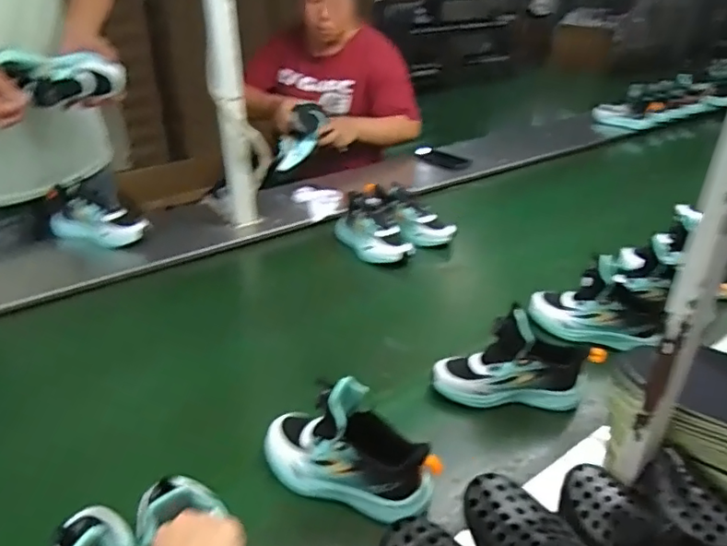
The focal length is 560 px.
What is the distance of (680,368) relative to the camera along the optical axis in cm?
52.4

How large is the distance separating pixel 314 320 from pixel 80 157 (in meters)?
0.762

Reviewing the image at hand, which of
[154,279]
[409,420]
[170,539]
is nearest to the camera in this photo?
[170,539]

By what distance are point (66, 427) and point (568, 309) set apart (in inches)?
32.32

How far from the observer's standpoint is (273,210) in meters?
1.366

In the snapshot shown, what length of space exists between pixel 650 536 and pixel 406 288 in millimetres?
636

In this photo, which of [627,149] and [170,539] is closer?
[170,539]

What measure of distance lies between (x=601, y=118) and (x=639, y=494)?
2127mm

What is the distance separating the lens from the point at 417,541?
1.500ft

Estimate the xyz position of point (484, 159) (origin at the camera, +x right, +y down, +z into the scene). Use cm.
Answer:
(42.4, -40.1, 196.7)

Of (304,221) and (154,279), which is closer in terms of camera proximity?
(154,279)

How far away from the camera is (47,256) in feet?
3.917

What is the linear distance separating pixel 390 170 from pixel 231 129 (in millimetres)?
610

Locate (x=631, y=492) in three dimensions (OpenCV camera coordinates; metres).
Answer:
(0.276, 0.226, 0.575)

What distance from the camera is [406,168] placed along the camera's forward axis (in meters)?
1.699

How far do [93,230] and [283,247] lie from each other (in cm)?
39.9

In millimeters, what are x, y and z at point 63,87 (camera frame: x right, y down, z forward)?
(-570, -353, 1063)

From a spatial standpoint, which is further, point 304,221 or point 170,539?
point 304,221

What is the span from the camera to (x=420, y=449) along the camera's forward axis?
0.619 meters

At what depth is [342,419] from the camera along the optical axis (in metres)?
0.616

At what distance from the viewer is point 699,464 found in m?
0.569

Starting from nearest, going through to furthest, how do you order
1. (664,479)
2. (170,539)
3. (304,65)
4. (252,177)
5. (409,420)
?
(170,539) < (664,479) < (409,420) < (252,177) < (304,65)

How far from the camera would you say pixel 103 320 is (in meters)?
0.999
